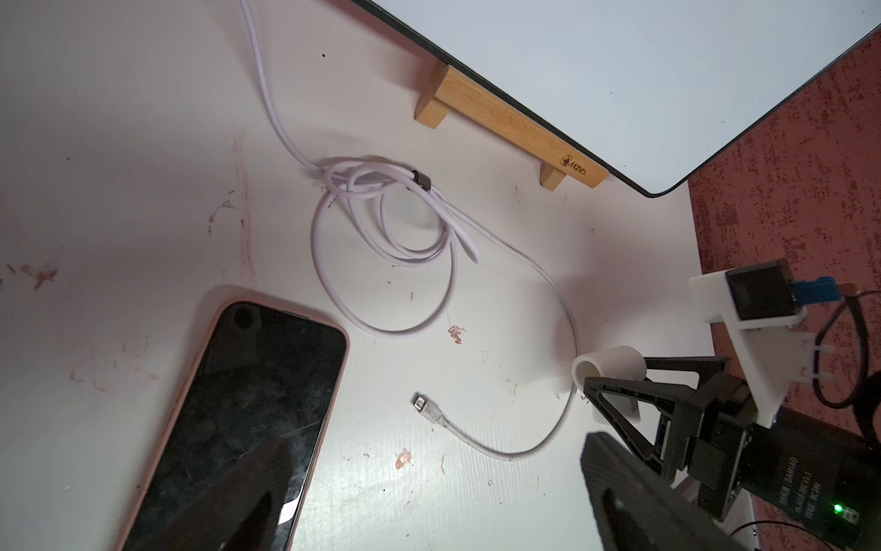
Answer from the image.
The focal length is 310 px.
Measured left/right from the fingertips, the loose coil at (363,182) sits 5.3 cm left.
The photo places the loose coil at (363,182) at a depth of 22.2 cm.
